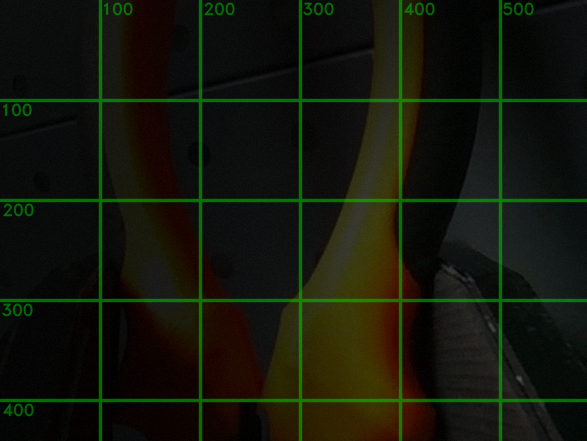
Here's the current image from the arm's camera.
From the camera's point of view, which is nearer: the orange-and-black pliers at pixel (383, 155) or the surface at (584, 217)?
orange-and-black pliers at pixel (383, 155)
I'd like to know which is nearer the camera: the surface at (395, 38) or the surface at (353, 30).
surface at (395, 38)
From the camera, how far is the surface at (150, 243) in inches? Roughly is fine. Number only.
3
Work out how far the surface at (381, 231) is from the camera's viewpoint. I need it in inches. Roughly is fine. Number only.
3
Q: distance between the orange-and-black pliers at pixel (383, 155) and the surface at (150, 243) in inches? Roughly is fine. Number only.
1
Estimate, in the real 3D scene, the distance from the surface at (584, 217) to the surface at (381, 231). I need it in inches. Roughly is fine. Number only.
2
